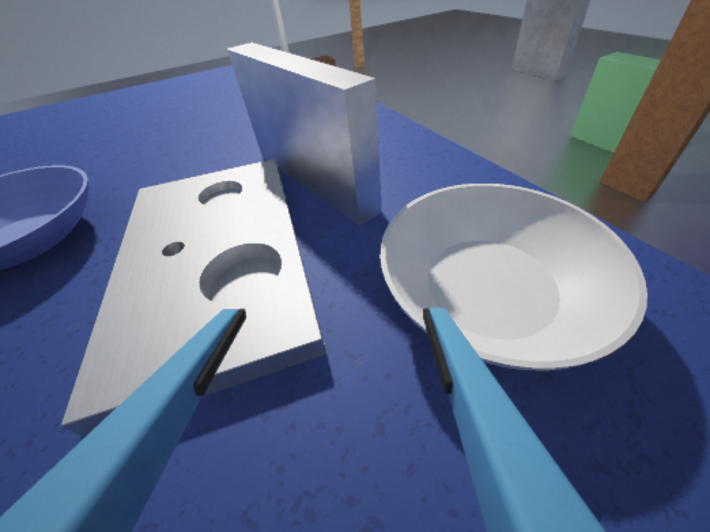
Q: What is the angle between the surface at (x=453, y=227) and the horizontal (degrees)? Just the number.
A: 37
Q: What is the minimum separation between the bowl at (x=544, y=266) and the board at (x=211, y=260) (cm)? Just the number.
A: 4.4
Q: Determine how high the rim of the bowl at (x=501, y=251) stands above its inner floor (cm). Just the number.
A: 2.8
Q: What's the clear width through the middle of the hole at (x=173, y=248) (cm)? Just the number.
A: 1.5
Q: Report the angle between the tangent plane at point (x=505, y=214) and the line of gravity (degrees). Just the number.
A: 46
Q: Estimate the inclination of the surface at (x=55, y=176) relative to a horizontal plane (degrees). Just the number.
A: 60
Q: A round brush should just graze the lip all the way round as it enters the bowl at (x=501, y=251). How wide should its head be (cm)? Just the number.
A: 12.8
